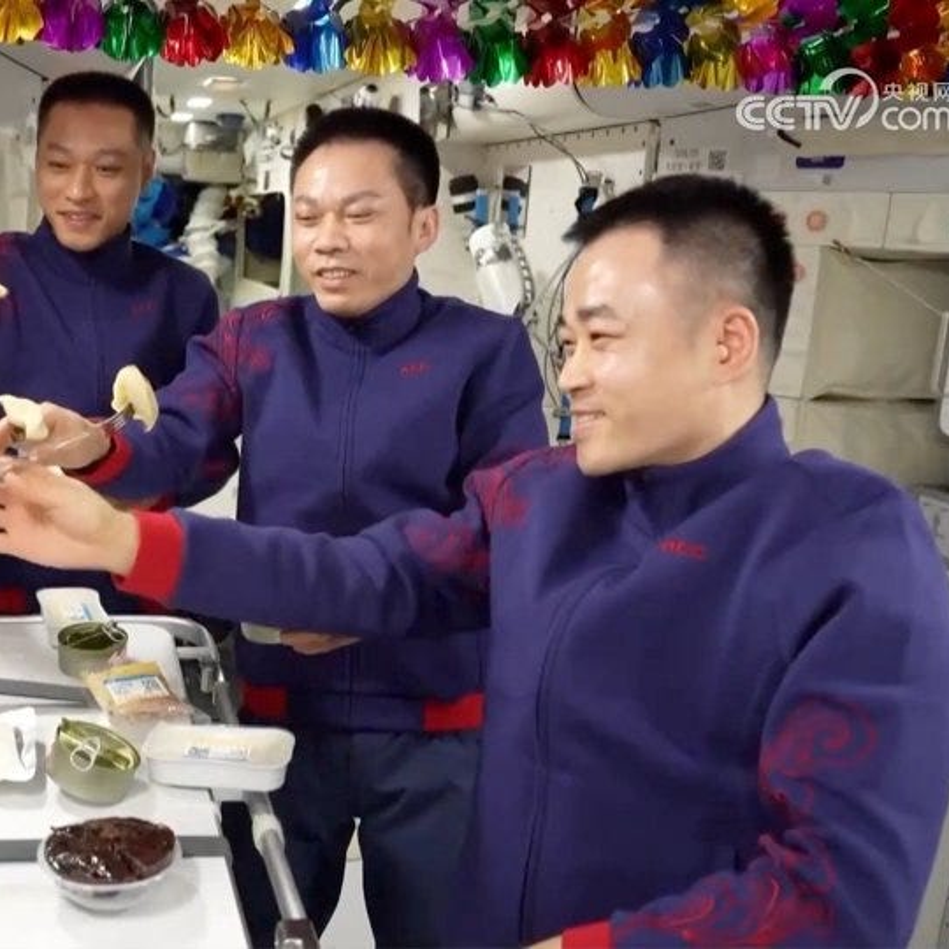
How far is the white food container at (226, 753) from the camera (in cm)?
143.9
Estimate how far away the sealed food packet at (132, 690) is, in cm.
162.4
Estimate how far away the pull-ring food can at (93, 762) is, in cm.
138.3
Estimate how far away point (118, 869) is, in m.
1.161
